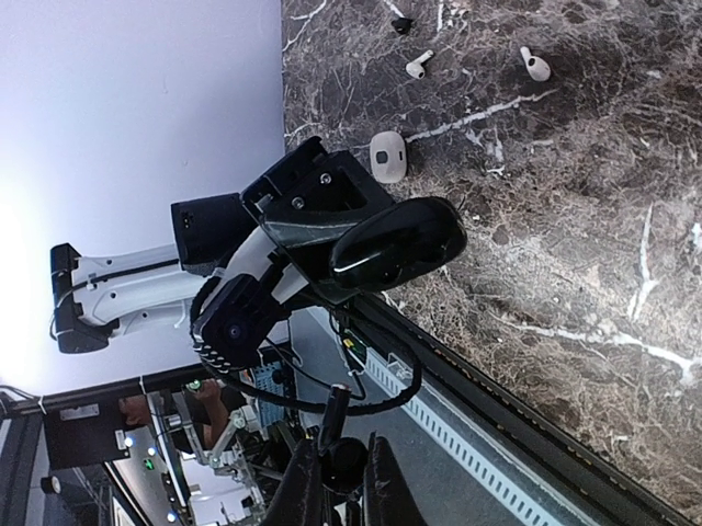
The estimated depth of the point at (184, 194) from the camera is 66.0 cm.
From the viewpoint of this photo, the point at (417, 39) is 30.6 cm away.
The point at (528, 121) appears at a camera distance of 22.9 cm.
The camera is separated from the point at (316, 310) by 67.0 cm.
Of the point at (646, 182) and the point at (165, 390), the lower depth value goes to the point at (646, 182).
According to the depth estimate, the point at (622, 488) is 19.0 cm from the camera.
